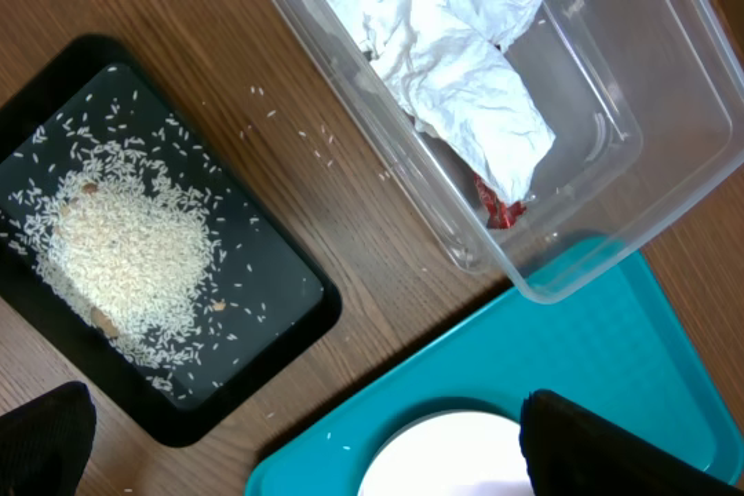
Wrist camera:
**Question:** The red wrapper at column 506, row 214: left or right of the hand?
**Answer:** Easy: right.

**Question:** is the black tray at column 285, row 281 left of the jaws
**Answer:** Yep.

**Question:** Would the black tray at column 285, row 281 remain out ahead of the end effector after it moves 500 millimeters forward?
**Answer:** Nope.

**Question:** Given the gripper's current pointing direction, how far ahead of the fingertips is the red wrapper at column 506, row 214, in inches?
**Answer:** About 9.4 inches, forward only.

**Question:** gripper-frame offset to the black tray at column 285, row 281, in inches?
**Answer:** Shift 0.8 inches left, 4.6 inches down and 9.9 inches forward.

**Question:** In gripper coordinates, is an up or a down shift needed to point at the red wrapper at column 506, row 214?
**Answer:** Go down.

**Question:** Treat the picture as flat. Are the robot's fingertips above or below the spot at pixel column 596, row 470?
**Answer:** The robot's fingertips appear above the spot at pixel column 596, row 470 in the picture.

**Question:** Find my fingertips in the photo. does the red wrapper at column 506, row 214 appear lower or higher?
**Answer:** The red wrapper at column 506, row 214 is higher in the photo.

